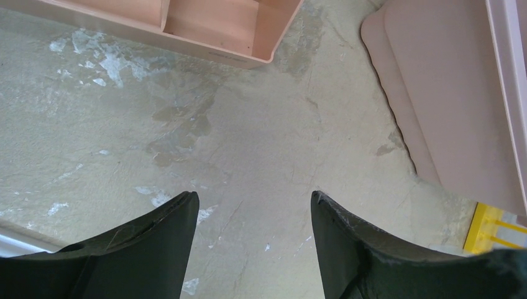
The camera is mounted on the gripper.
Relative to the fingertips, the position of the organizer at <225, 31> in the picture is higher.
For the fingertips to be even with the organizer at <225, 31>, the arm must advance 5.9 inches.
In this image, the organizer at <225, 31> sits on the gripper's left.
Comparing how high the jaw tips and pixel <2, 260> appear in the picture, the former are higher.
